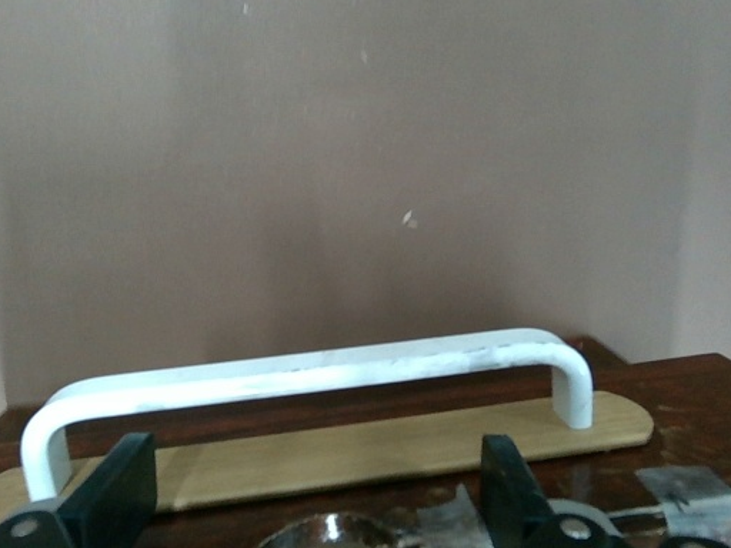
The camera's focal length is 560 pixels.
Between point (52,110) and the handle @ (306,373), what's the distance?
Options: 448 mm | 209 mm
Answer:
209 mm
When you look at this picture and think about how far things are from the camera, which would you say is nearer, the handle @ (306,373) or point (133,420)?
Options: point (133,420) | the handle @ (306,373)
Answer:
the handle @ (306,373)
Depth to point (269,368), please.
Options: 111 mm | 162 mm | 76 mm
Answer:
162 mm
